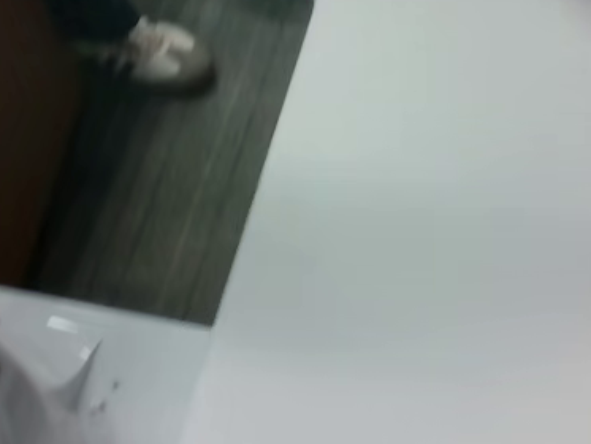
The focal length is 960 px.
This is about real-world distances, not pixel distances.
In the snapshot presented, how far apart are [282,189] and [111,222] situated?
921 millimetres

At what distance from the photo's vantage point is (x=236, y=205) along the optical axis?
3.978 ft

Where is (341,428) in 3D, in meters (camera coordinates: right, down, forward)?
(0.014, 0.061, 0.288)

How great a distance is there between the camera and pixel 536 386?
0.287 m

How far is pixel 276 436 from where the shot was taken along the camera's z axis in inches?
11.44

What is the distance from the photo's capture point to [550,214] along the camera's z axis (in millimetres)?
313

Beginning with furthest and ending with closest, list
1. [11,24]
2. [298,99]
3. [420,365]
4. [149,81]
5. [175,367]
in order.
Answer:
[149,81]
[11,24]
[175,367]
[298,99]
[420,365]

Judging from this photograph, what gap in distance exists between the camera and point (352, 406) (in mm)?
291

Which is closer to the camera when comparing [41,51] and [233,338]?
[233,338]

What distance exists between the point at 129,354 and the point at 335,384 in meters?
0.495

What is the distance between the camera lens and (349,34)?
1.188ft

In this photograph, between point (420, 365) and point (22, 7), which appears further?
point (22, 7)

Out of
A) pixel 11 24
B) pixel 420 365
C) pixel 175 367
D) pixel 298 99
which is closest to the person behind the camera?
pixel 420 365

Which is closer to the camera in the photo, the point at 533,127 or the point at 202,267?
the point at 533,127

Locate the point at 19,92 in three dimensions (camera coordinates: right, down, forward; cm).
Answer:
(-32.4, -15.2, 111.8)

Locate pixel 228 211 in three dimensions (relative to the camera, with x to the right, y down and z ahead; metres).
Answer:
(-0.084, -0.013, 1.210)

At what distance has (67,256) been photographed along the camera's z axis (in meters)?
1.211

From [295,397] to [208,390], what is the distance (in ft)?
0.091

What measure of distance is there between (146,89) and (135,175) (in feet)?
0.456

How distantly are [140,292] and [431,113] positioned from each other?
2.877 feet

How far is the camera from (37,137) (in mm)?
1169

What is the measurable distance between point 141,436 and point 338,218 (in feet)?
1.510

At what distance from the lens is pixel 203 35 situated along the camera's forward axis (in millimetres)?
1350
